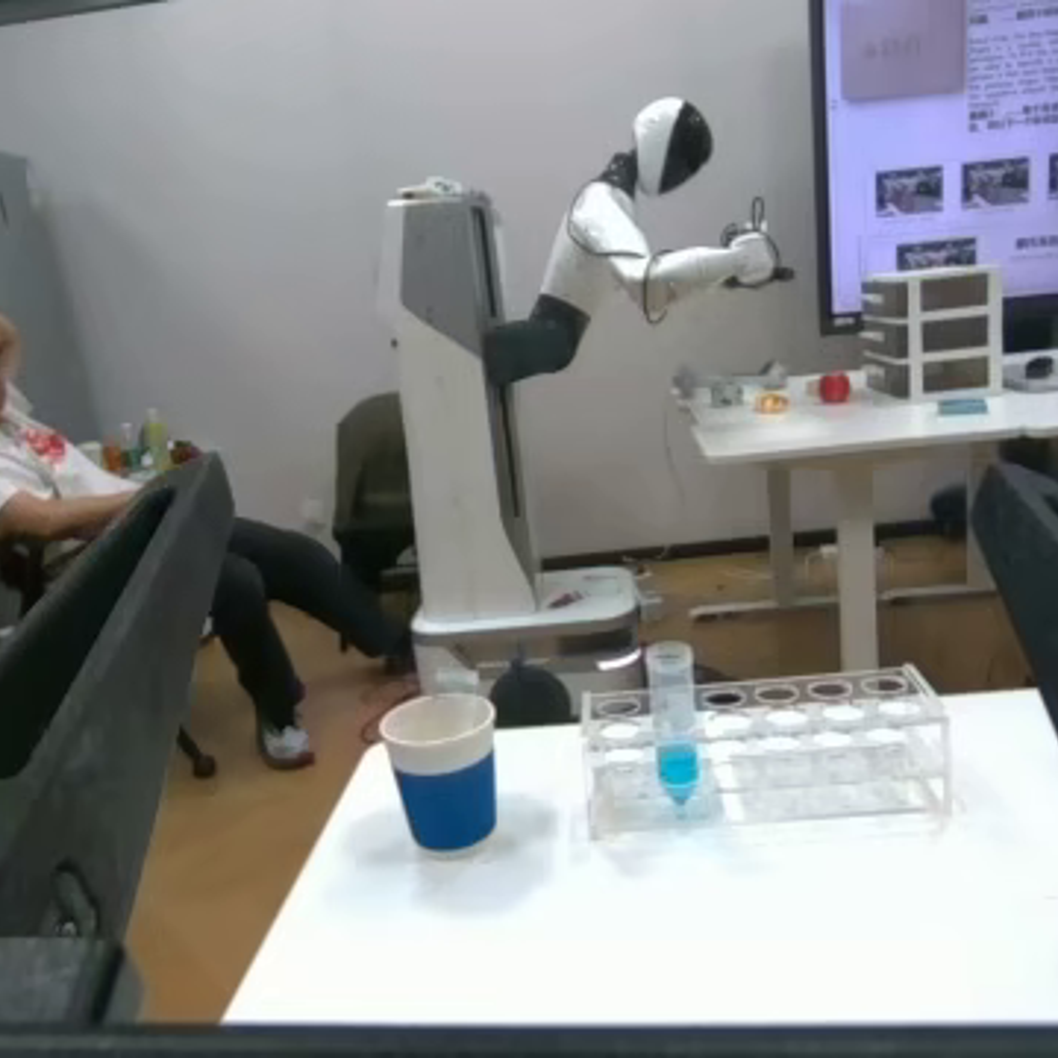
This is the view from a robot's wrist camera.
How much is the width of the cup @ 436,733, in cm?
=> about 6.6 cm
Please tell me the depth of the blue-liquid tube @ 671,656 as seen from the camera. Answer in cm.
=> about 62.7 cm
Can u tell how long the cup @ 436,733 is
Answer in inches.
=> about 4.1 in
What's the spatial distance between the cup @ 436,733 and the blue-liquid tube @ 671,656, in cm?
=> about 16.8 cm
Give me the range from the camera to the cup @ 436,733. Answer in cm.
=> about 65.0 cm
